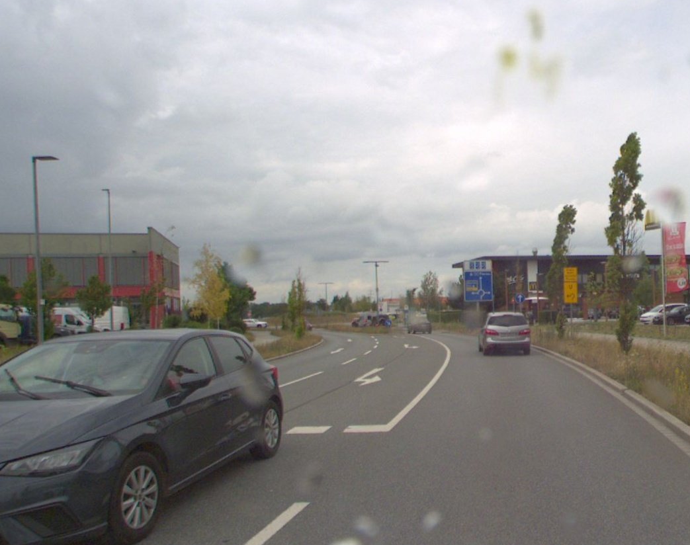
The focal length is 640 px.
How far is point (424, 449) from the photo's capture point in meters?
7.09

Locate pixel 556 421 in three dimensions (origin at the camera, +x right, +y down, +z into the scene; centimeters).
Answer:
(289, 202, 832)

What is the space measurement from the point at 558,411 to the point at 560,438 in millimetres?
2137

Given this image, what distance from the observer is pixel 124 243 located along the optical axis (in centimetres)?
8363

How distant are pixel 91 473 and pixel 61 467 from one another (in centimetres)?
17

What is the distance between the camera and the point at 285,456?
7276 mm

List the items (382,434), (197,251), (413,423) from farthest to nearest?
(197,251) > (413,423) > (382,434)

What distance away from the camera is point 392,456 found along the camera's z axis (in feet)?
22.4

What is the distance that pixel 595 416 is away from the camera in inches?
332

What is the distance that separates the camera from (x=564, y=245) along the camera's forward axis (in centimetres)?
2835

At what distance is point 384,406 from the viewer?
427 inches

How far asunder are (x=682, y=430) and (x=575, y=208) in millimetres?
22859

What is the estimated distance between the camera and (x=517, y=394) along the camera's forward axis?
11.3 meters

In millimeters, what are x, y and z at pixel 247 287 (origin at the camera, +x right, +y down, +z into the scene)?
(-9990, 1816, 78864)

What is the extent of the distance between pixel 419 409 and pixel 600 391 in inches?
144

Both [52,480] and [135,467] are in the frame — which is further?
[135,467]

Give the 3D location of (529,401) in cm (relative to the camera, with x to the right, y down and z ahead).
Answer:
(312, 214, 1036)

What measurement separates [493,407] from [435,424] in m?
1.55

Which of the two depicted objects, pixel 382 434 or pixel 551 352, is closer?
pixel 382 434

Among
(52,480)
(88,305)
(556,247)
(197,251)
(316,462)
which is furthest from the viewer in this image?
(197,251)

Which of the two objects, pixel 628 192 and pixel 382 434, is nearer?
pixel 382 434

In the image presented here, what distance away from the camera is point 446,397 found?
1148 centimetres

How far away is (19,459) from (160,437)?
0.87 m
